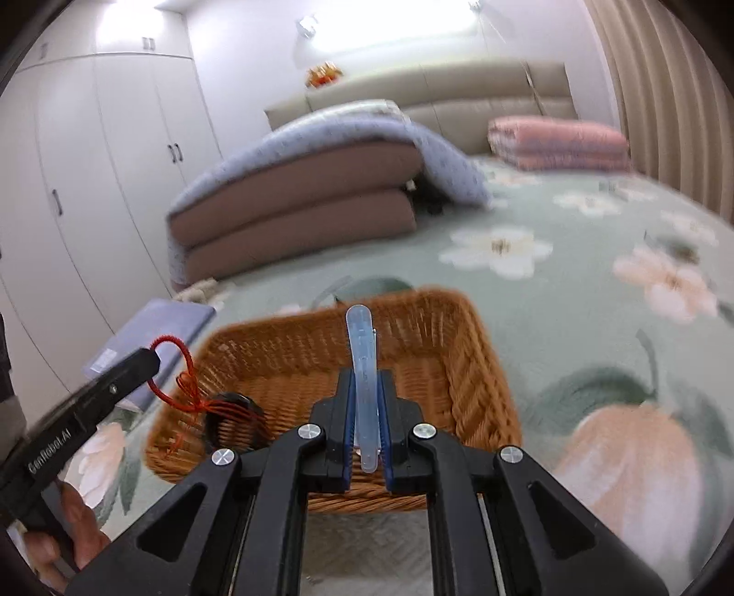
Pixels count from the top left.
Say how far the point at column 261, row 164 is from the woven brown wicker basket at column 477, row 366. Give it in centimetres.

Straight line: 57.4 centimetres.

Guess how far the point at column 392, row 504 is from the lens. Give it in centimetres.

11.6 centimetres or so.

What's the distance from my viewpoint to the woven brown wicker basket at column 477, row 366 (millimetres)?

It's roughly 183 millimetres from the lens.

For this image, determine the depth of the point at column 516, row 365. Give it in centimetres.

Estimated at 23.4 centimetres.

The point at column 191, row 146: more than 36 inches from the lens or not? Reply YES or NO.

YES.

